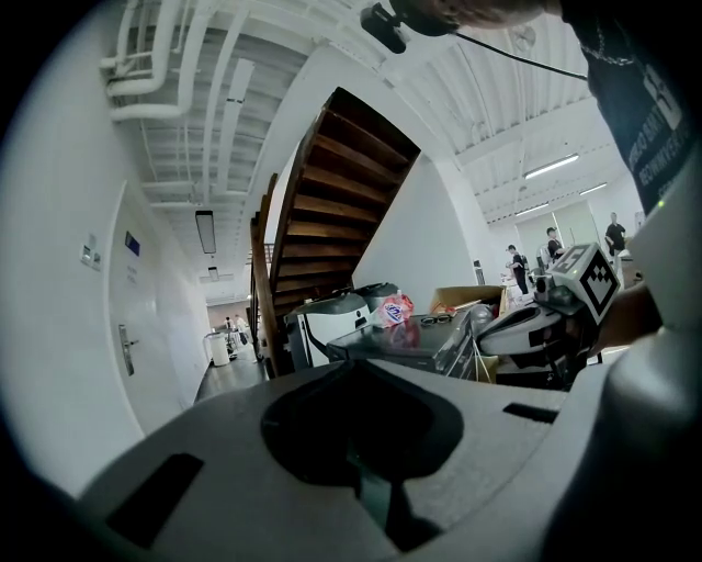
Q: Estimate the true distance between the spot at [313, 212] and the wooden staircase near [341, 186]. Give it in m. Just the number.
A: 0.38
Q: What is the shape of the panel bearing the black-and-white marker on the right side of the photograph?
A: Roughly square
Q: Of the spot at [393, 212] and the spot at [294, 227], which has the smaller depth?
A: spot at [294, 227]
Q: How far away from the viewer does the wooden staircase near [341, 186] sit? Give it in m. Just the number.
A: 1.48
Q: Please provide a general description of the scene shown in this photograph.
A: The photograph is a wide-angle view of a white-walled indoor space with exposed pipes and a ribbed ceiling, and a dark wooden staircase rises near the centre. Grey and black equipment fills the foreground, with assorted items on a surface behind it. Several people are visible in the background, and part of a person in a dark shirt appears at the upper right.
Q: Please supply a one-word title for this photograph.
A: Workspace
